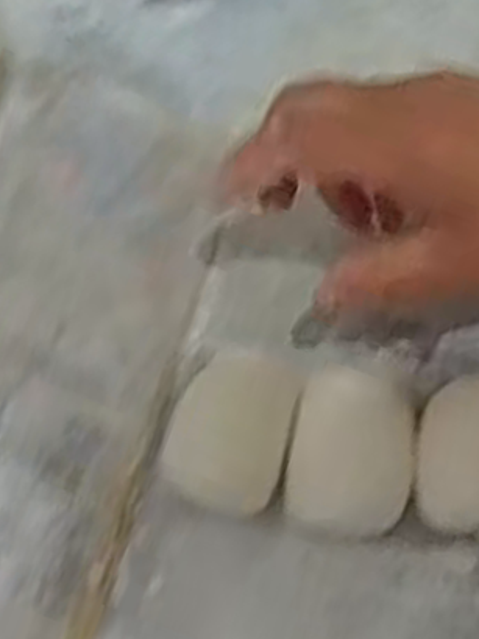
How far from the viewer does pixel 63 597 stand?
46.9 centimetres

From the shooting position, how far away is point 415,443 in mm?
457

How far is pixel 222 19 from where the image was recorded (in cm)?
57.5

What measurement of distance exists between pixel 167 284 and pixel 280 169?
10.7 centimetres

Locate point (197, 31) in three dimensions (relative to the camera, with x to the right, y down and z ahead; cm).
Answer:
(-1.9, -13.3, 57.4)

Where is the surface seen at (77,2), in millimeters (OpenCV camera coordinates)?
(-78, -152, 599)

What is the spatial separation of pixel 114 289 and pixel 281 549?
0.417 ft

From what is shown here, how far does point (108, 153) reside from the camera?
1.644 ft

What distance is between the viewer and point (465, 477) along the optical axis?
45.3cm

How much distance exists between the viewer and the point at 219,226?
517 mm

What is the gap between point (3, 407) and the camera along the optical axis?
46.1 centimetres

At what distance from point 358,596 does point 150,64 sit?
267mm

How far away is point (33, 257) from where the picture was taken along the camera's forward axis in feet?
1.563

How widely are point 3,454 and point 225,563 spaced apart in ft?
0.328

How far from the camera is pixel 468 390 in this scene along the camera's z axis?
0.467 meters

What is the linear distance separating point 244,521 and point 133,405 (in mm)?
66

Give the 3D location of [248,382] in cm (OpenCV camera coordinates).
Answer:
(0.4, 2.6, 47.6)

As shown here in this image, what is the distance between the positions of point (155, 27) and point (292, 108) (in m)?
0.180
